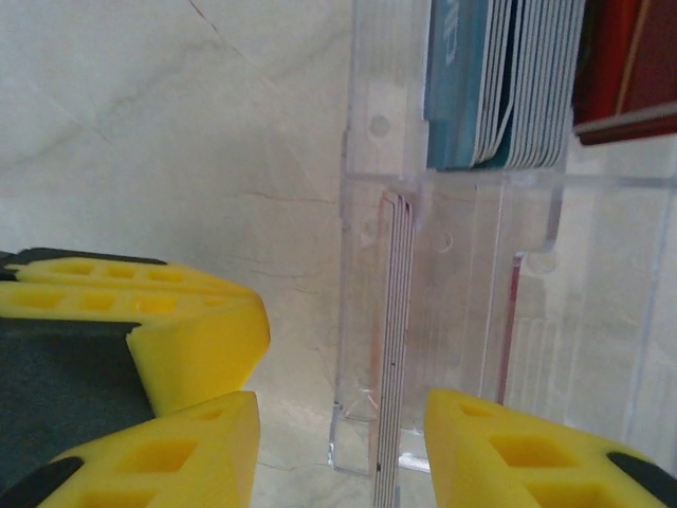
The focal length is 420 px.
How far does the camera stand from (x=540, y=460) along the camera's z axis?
7.0 centimetres

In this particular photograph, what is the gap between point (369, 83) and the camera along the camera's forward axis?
148 mm

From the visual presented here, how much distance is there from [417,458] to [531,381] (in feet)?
0.18

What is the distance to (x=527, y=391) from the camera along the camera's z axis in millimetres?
150

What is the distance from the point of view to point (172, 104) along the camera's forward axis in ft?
0.56

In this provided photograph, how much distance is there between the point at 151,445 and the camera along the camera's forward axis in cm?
7.1

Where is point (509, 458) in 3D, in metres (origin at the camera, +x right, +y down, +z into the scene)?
(0.030, 0.035, 0.071)

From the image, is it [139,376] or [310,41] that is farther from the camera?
[310,41]

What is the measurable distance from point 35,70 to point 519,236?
21.7 centimetres

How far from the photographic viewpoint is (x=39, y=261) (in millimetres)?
113

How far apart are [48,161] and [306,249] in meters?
0.13

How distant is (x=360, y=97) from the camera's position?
15.0 cm

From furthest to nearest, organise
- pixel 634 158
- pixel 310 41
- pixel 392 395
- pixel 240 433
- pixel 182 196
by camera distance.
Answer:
1. pixel 182 196
2. pixel 310 41
3. pixel 634 158
4. pixel 392 395
5. pixel 240 433

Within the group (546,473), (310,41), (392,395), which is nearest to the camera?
(546,473)

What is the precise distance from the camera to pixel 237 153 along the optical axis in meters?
0.17

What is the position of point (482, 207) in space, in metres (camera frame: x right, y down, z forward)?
(0.052, -0.017, 0.144)

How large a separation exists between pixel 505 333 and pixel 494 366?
0.01m

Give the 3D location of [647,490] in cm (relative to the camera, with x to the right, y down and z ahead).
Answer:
(4.1, 3.1, 5.4)

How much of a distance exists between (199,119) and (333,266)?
81 millimetres

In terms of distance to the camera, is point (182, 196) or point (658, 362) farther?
point (182, 196)

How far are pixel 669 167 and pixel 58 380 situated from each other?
17.2cm

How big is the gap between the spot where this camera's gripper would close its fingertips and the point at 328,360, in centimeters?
7.7

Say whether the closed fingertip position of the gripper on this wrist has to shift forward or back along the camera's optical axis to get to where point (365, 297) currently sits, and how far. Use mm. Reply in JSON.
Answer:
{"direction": "forward", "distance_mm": 68}

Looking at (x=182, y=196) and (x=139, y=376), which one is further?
(x=182, y=196)

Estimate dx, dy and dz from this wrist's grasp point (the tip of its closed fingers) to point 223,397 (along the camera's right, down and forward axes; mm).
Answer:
(-24, -6, -7)

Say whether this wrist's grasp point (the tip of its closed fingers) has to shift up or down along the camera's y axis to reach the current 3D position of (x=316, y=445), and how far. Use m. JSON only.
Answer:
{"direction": "down", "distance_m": 0.046}

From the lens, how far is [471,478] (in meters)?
0.06
